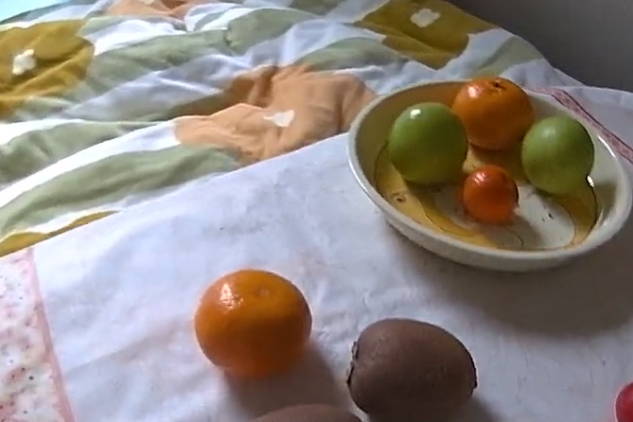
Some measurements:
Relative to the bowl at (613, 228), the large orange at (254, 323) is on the left in the image.
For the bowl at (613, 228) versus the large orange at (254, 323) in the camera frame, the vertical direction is up.
